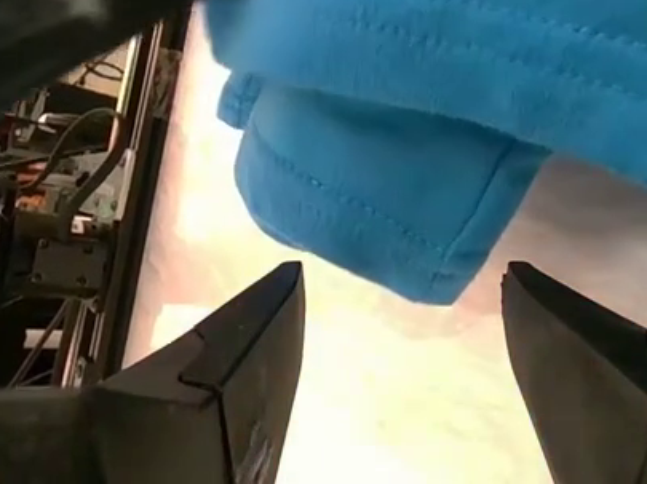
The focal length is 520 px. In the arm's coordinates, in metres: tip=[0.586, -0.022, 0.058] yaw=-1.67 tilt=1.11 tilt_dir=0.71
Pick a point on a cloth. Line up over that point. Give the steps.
Cloth: pixel (451, 43)
Where the gripper would land: (403, 286)
Gap right in the image ~ 0.033 m
Gap up in the image ~ 0.034 m
Image right, in the arm's axes = (cos(yaw), sin(yaw)) = (cos(-1.67), sin(-1.67)) = (-0.099, -0.995)
Image up, in the arm's axes = (-sin(yaw), cos(yaw)) = (0.995, -0.099)
Move = gap right * image right + gap up * image up = 0.033 * (-0.099, -0.995) + 0.034 * (0.995, -0.099) = (0.031, -0.036) m
Target = tip + move = (0.586, -0.022) + (0.031, -0.036) = (0.617, -0.058) m
Length of the move = sqrt(0.031**2 + (-0.036)**2) = 0.048 m
Lined up before moving (within 0.02 m)? 0.048 >= 0.02, so no
